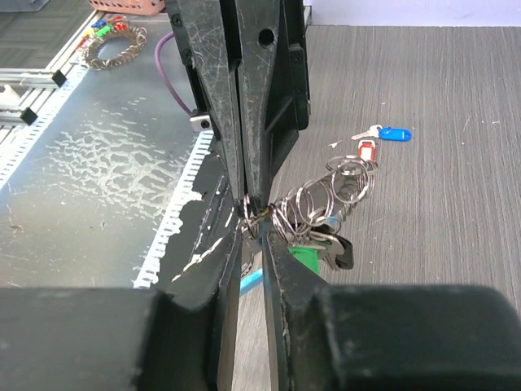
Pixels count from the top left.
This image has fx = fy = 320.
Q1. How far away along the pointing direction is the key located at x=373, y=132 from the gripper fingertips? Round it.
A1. 33 cm

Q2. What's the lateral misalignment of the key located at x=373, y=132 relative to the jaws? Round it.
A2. right: 19 cm

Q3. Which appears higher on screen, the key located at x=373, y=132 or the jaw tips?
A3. the key located at x=373, y=132

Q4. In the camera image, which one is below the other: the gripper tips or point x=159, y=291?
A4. point x=159, y=291

